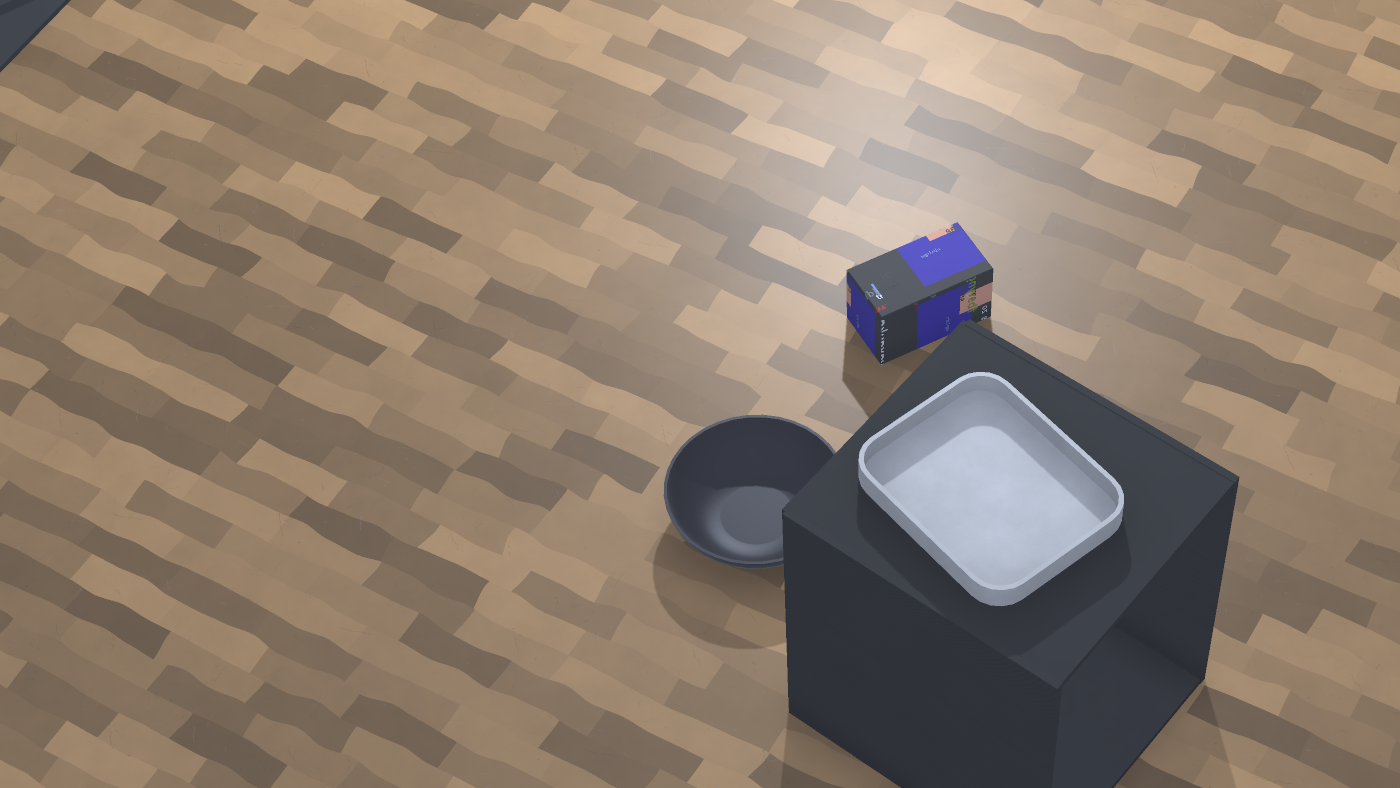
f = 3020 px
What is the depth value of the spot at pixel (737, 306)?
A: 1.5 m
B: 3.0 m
B: 3.0 m
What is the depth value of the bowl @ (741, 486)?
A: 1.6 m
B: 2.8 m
B: 2.8 m
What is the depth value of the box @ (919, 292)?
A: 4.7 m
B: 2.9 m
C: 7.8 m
B: 2.9 m
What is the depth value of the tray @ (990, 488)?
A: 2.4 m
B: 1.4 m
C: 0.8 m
A: 2.4 m
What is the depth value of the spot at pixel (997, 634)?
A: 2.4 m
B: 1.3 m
A: 2.4 m
